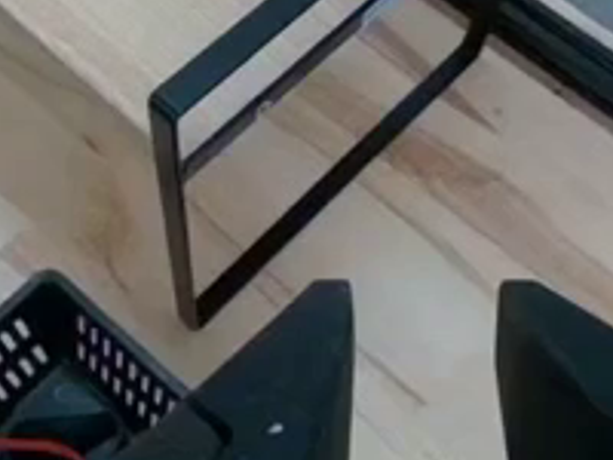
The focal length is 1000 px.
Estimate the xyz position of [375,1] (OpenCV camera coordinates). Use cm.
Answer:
(2.3, -7.7, 33.1)

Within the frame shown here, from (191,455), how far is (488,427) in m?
0.371

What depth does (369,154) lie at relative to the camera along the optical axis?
0.472m

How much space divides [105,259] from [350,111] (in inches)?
5.35

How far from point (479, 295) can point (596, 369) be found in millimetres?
371

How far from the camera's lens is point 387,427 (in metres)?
0.420

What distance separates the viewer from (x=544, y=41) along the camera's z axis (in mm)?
489

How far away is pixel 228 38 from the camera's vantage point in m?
0.279

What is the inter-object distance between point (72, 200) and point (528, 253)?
0.686 ft

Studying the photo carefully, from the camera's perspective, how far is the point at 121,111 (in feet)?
1.001

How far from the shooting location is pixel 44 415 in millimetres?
405

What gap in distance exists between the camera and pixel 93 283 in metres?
0.438

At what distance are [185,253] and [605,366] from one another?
282 millimetres

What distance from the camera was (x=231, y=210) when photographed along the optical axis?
1.496 ft

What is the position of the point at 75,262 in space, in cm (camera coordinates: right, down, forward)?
(-10.1, 1.3, 44.2)

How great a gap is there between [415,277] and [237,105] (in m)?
0.178

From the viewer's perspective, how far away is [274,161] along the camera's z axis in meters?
0.468

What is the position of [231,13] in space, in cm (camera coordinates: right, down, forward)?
(-2.4, -7.1, 32.2)
